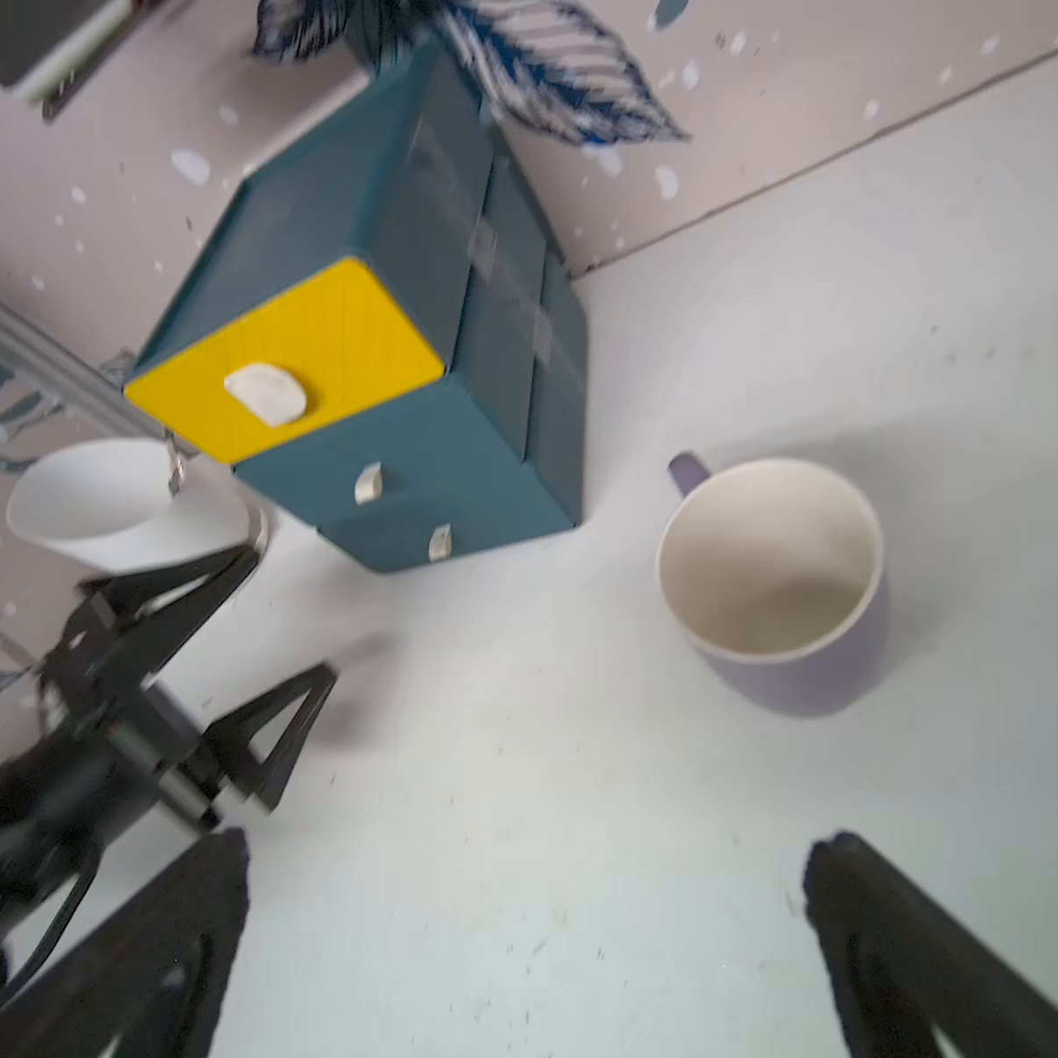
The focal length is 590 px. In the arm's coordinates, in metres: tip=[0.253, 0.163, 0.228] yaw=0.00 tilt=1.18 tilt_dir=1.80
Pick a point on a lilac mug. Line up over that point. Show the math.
Lilac mug: pixel (770, 560)
Going straight down, the gripper lands at: (780, 960)
Offset right in the picture ≈ 0.040 m
Offset up in the picture ≈ 0.143 m
Picture right, in the arm's axes = (cos(yaw), sin(yaw)) = (cos(0.00), sin(0.00)) = (1.000, 0.000)
Picture up, in the arm's axes = (-sin(yaw), cos(yaw)) = (0.000, 1.000)
Move = offset right · picture right + offset up · picture up = 0.040 · (1.000, 0.000) + 0.143 · (0.000, 1.000) = (0.040, 0.143) m
New position = tip + move = (0.253, 0.163) + (0.040, 0.143) = (0.293, 0.306) m
Length of the move = √(0.040² + 0.143²) = 0.148 m
Lined up to begin with (within 0.02 m)? 0.148 ≥ 0.02, so no
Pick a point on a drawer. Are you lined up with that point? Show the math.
Drawer: pixel (323, 288)
Going straight down, the gripper lands at: (780, 960)
Offset right in the picture ≈ -0.102 m
Offset up in the picture ≈ 0.222 m
Picture right, in the arm's axes = (cos(yaw), sin(yaw)) = (cos(0.00), sin(0.00)) = (1.000, 0.000)
Picture up, in the arm's axes = (-sin(yaw), cos(yaw)) = (0.000, 1.000)
Move = offset right · picture right + offset up · picture up = -0.102 · (1.000, 0.000) + 0.222 · (0.000, 1.000) = (-0.102, 0.222) m
New position = tip + move = (0.253, 0.163) + (-0.102, 0.222) = (0.151, 0.385) m
Length of the move = √((-0.102)² + 0.222²) = 0.244 m
Lined up (within 0.02 m)? 0.244 ≥ 0.02, so no
